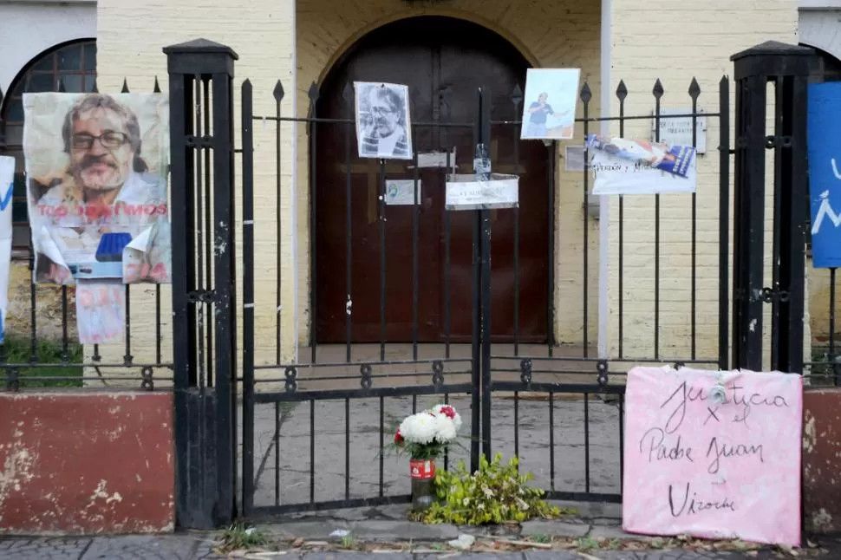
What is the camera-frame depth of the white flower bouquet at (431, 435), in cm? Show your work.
Opposite edges: (395, 431), (459, 431)
Real size across the line of sight ≈ 32.8 cm
Size in the image = 459 - 395 = 64 px
Focal length ≈ 980 px
Distance from the camera = focal length × real size / size in the image = 980 × 32.8 / 64 = 502.2 cm
